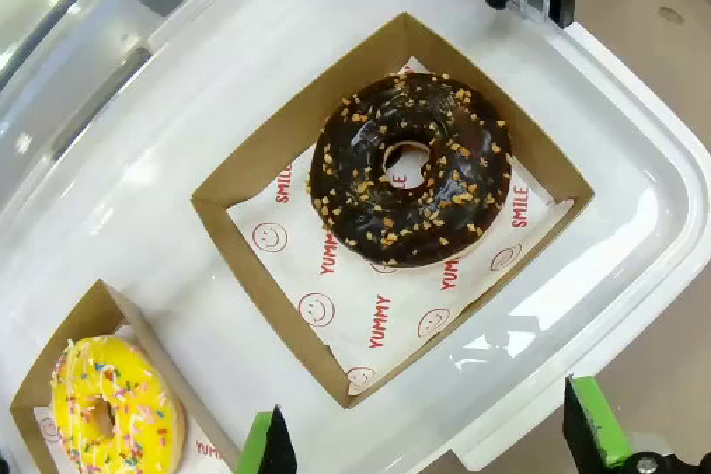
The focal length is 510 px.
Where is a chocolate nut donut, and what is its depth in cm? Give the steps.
Pixel: (414, 227)
Opposite edges: (364, 257), (458, 82)
Span in pixels = sqrt((458 - 364)^2 + (257 - 82)^2) = 199 px
True span: about 8.9 cm
Distance from the camera = focal length * true span / span in pixels = 510 * 8.9 / 199 = 22.8 cm
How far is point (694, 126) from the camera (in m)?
0.235
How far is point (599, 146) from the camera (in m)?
0.235
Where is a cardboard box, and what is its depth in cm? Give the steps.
Pixel: (289, 131)
Opposite edges: (260, 309), (509, 98)
Span in pixels = sqrt((509 - 260)^2 + (309 - 98)^2) = 326 px
True span: about 15.3 cm
Distance from the camera = focal length * true span / span in pixels = 510 * 15.3 / 326 = 23.9 cm
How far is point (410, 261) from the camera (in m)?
0.218
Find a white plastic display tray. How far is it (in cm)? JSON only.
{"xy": [108, 215], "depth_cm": 28.1}
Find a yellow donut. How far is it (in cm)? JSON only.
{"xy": [118, 417], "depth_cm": 22.4}
